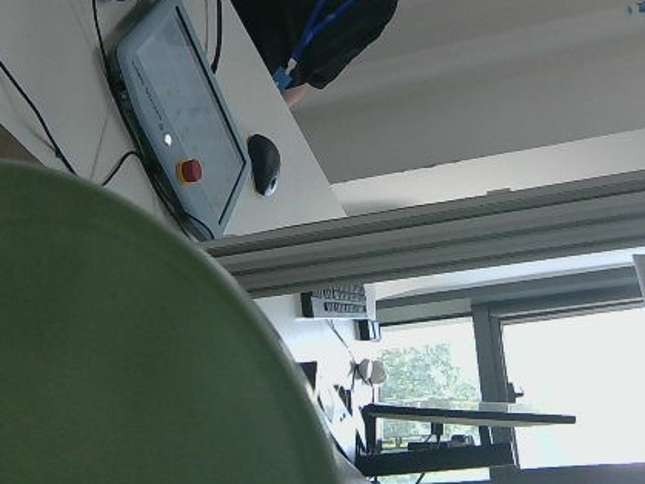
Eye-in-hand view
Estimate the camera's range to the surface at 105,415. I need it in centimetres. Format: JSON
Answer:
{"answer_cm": 21.1}
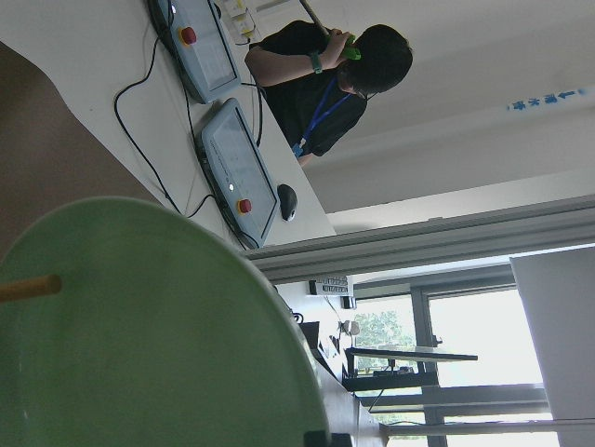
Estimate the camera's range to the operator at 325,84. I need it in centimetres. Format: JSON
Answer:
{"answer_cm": 153.8}
